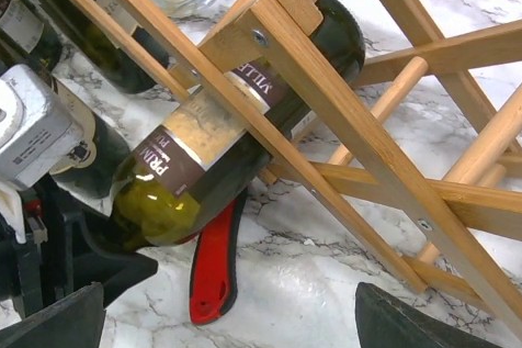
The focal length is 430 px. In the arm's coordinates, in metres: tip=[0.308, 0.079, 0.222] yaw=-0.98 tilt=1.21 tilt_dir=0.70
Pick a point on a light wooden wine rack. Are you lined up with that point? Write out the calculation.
Light wooden wine rack: pixel (269, 23)
Going straight down, the gripper lands at: (311, 345)
Error right in the picture ≈ 0.025 m, after correcting for the viewing angle (in raw pixels, the point is left of the landing spot)
Error up in the picture ≈ 0.082 m
Picture right, in the arm's axes = (cos(yaw), sin(yaw)) = (cos(-0.98), sin(-0.98)) = (0.557, -0.830)
Picture up, in the arm's axes = (-sin(yaw), cos(yaw)) = (0.830, 0.557)
Move = error right · picture right + error up · picture up = 0.025 · (0.557, -0.830) + 0.082 · (0.830, 0.557) = (0.082, 0.025) m
Target = tip + move = (0.308, 0.079) + (0.082, 0.025) = (0.390, 0.104) m
Length of the move = √(0.082² + 0.025²) = 0.086 m
Lined up (within 0.02 m)? 0.086 ≥ 0.02, so no
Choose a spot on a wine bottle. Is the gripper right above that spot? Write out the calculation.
Wine bottle: pixel (83, 171)
Going straight down, the gripper lands at: (311, 345)
Error right in the picture ≈ -0.188 m
Error up in the picture ≈ 0.154 m
Picture right, in the arm's axes = (cos(yaw), sin(yaw)) = (cos(-0.98), sin(-0.98)) = (0.557, -0.830)
Picture up, in the arm's axes = (-sin(yaw), cos(yaw)) = (0.830, 0.557)
Move = error right · picture right + error up · picture up = -0.188 · (0.557, -0.830) + 0.154 · (0.830, 0.557) = (0.023, 0.242) m
Target = tip + move = (0.308, 0.079) + (0.023, 0.242) = (0.331, 0.321) m
Length of the move = √(0.023² + 0.242²) = 0.243 m
Lined up (within 0.02 m)? 0.243 ≥ 0.02, so no
